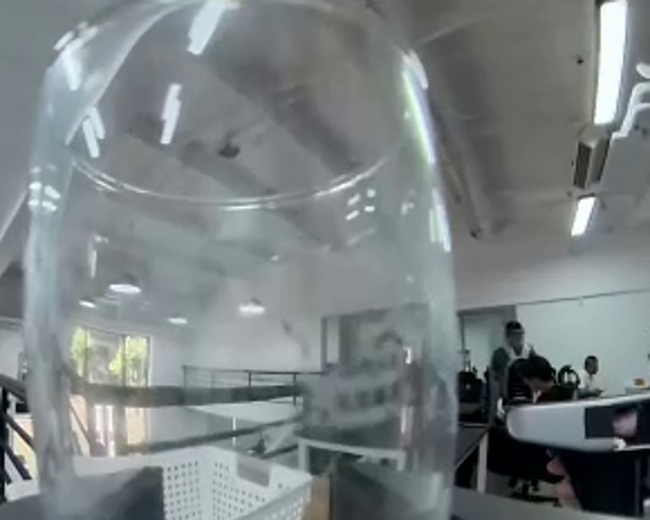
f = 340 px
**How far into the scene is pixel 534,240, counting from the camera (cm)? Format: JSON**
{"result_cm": 555}

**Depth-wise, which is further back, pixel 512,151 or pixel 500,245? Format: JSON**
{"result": "pixel 500,245"}

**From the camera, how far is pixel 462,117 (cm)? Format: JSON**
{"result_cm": 321}

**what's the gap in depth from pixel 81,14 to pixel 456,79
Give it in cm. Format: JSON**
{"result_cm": 87}

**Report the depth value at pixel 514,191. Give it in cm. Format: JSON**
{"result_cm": 474}

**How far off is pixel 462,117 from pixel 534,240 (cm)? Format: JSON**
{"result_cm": 335}

